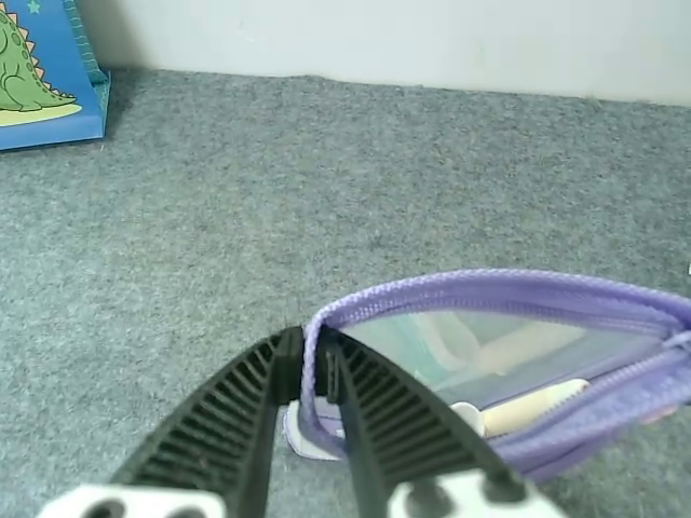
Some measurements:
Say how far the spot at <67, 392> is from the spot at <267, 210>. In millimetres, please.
195mm

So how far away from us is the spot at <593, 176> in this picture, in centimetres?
43.5cm

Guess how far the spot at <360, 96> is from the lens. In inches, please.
18.6in

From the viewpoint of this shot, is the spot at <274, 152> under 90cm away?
yep

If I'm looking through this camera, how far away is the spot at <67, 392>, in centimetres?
31.8cm

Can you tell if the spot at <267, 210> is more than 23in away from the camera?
nope

